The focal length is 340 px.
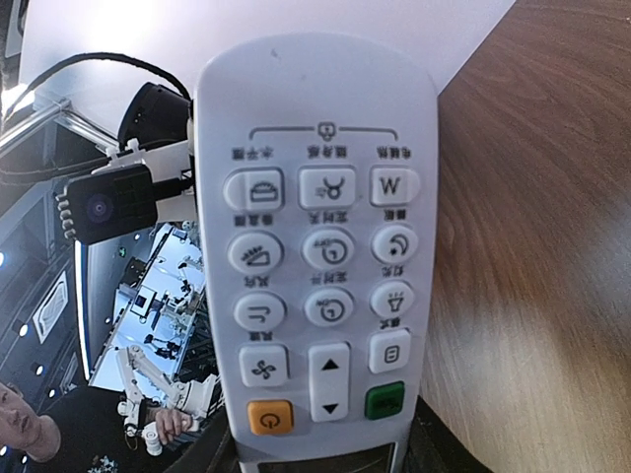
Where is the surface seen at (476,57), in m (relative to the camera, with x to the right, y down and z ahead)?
(0.259, -0.293, 0.460)

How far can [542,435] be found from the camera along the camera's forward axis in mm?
156

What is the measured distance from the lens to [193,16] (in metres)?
0.512

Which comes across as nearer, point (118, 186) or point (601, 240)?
point (118, 186)

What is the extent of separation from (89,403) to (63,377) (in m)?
3.969

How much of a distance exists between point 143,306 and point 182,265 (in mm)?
765

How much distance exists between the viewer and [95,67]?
0.566 metres

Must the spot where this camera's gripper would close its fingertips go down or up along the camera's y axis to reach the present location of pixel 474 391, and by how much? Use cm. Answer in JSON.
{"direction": "down", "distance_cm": 7.1}

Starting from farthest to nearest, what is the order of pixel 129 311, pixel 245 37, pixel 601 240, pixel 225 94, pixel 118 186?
pixel 129 311 → pixel 245 37 → pixel 601 240 → pixel 118 186 → pixel 225 94

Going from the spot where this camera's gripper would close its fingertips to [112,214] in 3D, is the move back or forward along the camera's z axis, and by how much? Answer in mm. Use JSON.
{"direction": "forward", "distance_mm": 60}

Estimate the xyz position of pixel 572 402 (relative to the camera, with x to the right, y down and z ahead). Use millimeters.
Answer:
(159, 106, 150)

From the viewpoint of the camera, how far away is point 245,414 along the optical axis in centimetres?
6.4

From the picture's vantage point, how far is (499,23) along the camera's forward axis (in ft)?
1.410

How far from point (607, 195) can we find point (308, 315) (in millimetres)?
256

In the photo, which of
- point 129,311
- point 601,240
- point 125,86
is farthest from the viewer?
point 129,311

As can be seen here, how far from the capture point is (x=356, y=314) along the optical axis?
62 mm

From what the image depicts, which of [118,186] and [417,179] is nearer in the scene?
[417,179]

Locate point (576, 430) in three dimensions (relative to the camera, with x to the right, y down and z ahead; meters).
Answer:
(0.156, 0.119, 0.137)

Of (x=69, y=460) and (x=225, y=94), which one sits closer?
(x=225, y=94)

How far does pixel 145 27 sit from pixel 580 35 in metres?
0.725

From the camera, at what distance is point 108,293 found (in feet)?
11.548

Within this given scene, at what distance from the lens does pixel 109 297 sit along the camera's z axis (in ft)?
11.530

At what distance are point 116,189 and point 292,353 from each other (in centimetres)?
14.2

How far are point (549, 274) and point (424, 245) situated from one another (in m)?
0.218

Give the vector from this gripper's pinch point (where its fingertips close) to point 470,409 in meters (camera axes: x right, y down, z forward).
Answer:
(0.117, 0.083, 0.128)

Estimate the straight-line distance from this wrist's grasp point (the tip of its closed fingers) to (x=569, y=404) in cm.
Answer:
17.5

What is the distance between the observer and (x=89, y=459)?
59.3 centimetres
